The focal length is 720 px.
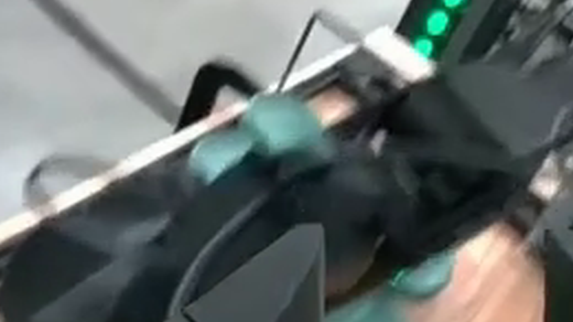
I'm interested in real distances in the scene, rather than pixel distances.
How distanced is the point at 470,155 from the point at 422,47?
210.4 cm

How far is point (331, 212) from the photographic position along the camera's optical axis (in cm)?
31.2

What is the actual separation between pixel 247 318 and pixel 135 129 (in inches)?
77.48

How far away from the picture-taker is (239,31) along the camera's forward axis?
2.490 m

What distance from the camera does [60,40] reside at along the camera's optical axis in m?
2.155

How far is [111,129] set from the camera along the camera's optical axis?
1974 millimetres

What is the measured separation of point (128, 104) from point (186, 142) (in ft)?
4.502

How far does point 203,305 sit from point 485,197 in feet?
0.934

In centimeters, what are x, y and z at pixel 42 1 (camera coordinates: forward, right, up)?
(224.8, -72.6, 48.4)

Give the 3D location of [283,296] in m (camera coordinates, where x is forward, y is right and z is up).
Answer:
(0.081, 0.000, -0.015)

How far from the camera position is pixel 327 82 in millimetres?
908

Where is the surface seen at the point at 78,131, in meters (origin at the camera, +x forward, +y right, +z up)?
(1.930, -0.531, 0.079)

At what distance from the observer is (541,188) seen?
89.2 cm

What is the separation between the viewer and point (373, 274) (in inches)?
14.38

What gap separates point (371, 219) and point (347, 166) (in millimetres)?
26

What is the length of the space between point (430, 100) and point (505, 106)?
0.134ft

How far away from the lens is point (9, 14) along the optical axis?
85.04 inches

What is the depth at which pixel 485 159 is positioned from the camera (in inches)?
13.15
